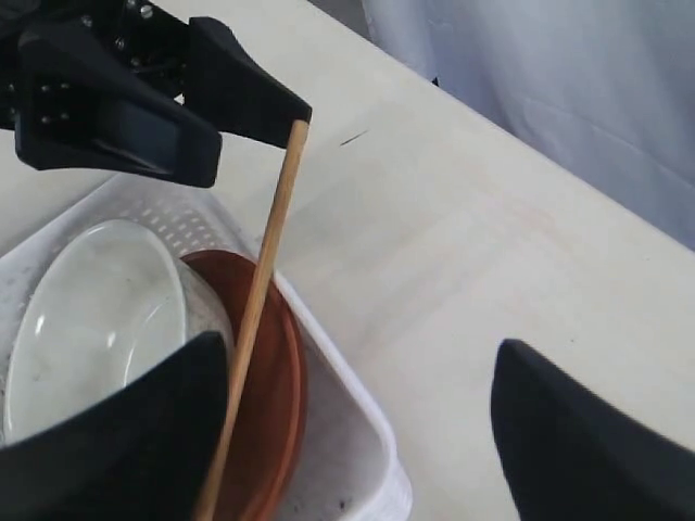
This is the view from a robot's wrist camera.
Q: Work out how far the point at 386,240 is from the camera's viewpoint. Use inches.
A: 13.1 inches
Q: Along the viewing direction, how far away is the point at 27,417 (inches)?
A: 9.8 inches
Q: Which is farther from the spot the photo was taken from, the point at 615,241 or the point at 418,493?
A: The point at 615,241
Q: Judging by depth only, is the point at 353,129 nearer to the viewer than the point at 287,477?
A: No
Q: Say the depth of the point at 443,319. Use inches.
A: 11.5 inches
